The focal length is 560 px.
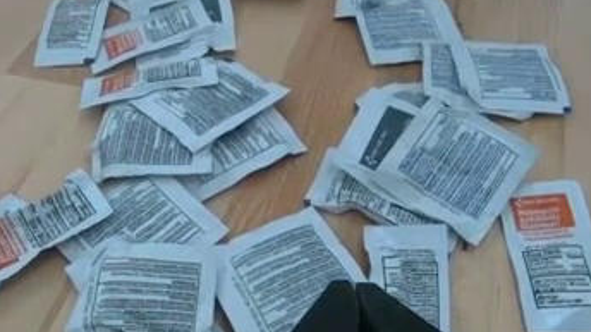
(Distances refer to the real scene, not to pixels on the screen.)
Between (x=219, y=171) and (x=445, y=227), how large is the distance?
9.3cm

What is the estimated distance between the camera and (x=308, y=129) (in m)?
0.25

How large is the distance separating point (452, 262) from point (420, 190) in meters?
0.03

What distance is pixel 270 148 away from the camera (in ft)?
0.78

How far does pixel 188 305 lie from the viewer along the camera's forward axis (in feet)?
0.61

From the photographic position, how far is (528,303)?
0.624 feet

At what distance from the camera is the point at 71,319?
0.18m

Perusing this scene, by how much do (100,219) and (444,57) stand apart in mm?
174

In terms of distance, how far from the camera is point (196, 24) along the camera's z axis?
0.29m

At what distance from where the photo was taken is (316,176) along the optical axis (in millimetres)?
224

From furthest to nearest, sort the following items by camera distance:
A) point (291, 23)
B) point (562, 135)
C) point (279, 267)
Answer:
1. point (291, 23)
2. point (562, 135)
3. point (279, 267)

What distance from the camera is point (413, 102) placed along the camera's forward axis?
0.25 m

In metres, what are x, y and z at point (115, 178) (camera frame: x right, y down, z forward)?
(-0.072, 0.005, 0.225)

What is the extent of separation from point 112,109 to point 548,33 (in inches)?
8.64

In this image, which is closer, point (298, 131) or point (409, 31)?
point (298, 131)

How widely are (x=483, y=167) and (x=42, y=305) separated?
0.570 ft

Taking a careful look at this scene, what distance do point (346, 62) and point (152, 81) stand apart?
0.305ft

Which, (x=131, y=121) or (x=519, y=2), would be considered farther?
(x=519, y=2)

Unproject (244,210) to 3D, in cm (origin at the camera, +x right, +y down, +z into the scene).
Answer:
(-2.0, 1.8, 22.0)

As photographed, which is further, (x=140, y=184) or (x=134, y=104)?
(x=134, y=104)

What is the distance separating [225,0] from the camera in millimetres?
302

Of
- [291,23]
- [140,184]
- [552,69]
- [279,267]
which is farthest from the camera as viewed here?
[291,23]

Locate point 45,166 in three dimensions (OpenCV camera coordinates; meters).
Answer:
(-0.106, 0.000, 0.237)
